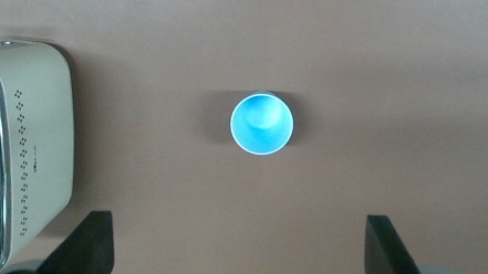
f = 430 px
How much left-right adjustment before the fingers are lined up with the blue cup located at (x=261, y=120) (centimetres)? Answer: 0.2cm right to line up with the blue cup located at (x=261, y=120).
how far forward must the claw go to be level with the blue cup located at (x=261, y=120)
Report lengths in centimetres. Answer: 43.5cm from the fingertips.
